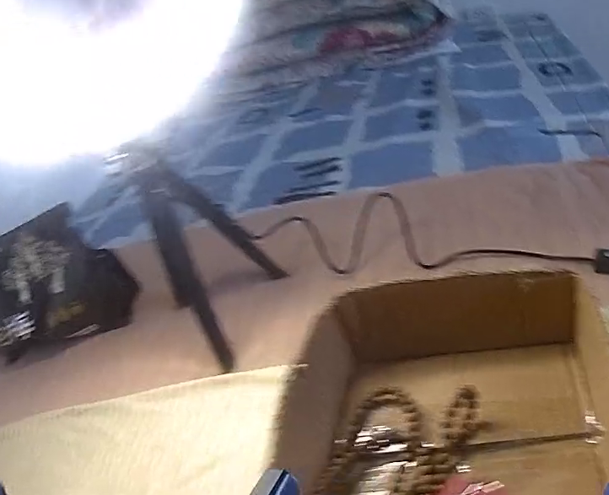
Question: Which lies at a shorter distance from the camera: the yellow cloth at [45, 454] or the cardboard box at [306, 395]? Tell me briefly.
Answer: Should be the cardboard box.

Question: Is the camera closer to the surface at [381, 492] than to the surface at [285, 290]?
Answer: Yep.

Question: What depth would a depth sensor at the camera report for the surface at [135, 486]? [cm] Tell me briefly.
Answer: Close to 34.3 cm.

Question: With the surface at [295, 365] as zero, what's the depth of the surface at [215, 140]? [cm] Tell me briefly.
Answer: Around 68.7 cm deeper.

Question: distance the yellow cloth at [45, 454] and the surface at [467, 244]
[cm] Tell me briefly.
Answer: Looks like 43.1 cm.

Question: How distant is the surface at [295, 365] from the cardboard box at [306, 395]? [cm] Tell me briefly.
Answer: 1.9 cm

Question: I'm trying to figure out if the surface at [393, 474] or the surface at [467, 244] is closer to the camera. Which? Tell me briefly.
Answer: The surface at [393, 474], it seems.

